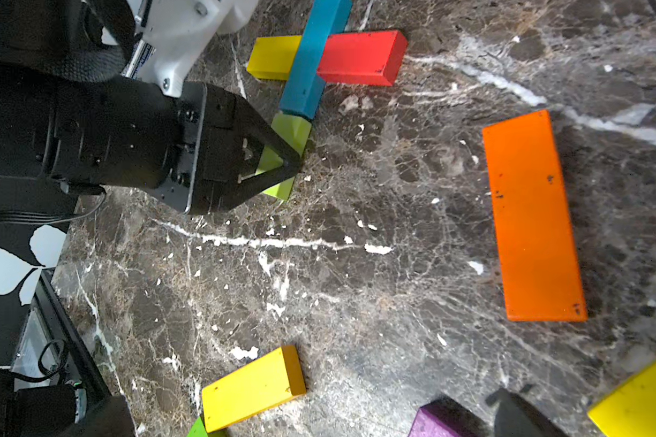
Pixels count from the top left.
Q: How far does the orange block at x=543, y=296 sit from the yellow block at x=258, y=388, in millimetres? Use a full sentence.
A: The distance from the yellow block at x=258, y=388 to the orange block at x=543, y=296 is 179 mm.
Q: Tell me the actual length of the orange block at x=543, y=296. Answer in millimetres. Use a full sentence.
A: Tip to tip, the orange block at x=543, y=296 measures about 88 mm.
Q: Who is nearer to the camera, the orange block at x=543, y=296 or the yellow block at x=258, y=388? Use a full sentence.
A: Depth-wise, of the orange block at x=543, y=296 and the yellow block at x=258, y=388, the nearer is the orange block.
